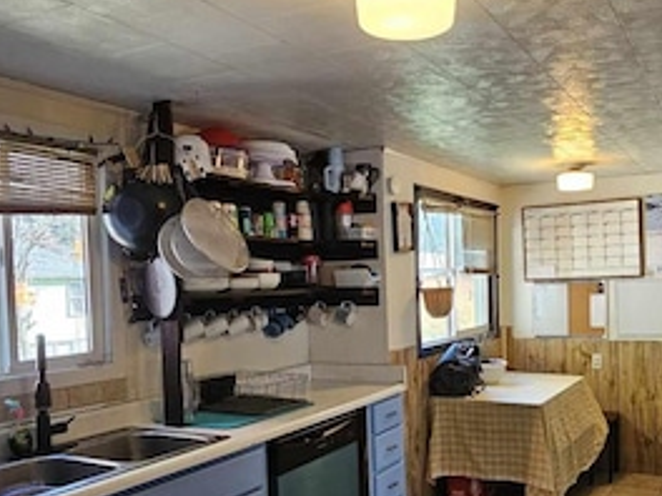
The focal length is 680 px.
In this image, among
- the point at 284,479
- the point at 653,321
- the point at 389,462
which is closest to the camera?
the point at 284,479

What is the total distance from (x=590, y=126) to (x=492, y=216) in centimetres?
185

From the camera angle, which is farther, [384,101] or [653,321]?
[653,321]

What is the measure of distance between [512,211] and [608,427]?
1683mm

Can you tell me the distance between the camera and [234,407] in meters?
2.89

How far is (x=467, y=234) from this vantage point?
14.9 ft

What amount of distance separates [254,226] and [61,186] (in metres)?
0.83

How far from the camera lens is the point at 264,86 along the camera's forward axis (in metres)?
2.51

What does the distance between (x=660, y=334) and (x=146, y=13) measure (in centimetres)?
381

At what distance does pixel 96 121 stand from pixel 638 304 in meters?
3.48

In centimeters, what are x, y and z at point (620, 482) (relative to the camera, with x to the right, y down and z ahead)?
(191, 154, 416)

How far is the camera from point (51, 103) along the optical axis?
2.60 metres

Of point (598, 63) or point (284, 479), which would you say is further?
point (284, 479)

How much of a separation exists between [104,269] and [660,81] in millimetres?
2165

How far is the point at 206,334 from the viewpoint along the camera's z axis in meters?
3.00

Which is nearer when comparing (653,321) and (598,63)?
(598,63)

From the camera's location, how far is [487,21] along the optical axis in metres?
1.84

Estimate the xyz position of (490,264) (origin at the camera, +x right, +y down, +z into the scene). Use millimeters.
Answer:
(1167, 122, 4813)

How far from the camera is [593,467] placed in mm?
4255

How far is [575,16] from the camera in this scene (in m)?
1.79

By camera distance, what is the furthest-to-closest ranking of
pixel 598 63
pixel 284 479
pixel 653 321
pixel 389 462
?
pixel 653 321 > pixel 389 462 > pixel 284 479 > pixel 598 63

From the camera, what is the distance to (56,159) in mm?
2586

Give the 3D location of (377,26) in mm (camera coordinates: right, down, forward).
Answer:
(108, -463, 1474)
